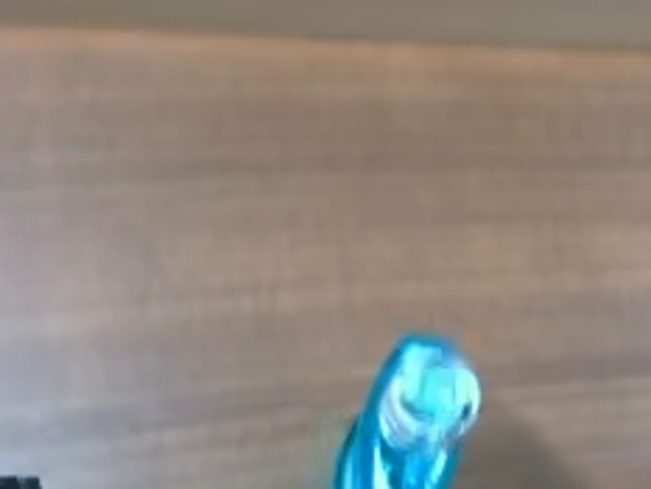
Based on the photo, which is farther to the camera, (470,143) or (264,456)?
(470,143)

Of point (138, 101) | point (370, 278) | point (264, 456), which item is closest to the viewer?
point (264, 456)

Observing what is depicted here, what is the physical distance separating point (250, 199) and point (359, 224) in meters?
0.064

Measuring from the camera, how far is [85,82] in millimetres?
563

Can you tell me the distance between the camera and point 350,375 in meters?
0.498

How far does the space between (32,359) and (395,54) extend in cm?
28.1

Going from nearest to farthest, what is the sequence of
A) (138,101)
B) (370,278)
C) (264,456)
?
(264,456) → (370,278) → (138,101)

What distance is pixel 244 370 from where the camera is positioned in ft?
1.629

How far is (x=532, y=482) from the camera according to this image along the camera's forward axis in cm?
47.9

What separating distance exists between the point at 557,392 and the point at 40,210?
0.989 ft

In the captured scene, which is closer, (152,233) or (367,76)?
(152,233)

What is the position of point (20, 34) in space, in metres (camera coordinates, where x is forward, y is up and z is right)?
(0.573, 0.126, -0.178)

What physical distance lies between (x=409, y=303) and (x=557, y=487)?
0.426ft

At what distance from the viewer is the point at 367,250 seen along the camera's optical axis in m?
0.530

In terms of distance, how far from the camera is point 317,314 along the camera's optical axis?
1.679 feet

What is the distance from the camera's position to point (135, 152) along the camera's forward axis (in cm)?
54.6

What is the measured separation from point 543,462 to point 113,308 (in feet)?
0.799

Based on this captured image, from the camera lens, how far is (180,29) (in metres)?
0.580

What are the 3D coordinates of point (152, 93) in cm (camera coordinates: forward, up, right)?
(56.4, 9.1, -10.0)

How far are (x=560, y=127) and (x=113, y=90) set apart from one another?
10.88 inches

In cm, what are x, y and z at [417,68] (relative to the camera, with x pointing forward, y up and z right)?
(58.6, 11.5, 6.1)

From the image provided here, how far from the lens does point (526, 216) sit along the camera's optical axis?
547 millimetres

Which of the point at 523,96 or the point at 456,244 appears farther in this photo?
the point at 523,96
